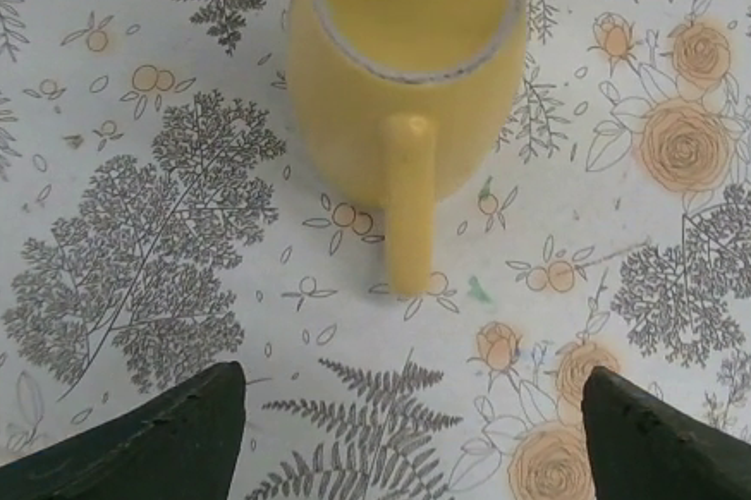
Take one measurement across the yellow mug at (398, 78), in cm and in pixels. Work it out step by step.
Actual span ≈ 6.9 cm
Opposite edges: (289, 26), (500, 127)
Span in pixels = √((500 - 289)² + (127 - 26)²) = 234 px
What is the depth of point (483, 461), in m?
0.268
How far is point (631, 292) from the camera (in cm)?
27.7
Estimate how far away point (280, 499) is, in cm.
26.1
